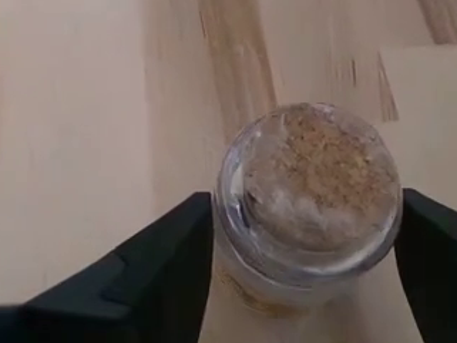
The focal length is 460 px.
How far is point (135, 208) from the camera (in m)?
0.142
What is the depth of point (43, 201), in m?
0.139
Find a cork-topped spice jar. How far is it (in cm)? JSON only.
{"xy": [309, 190], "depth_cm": 9.2}
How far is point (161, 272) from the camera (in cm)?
6.6
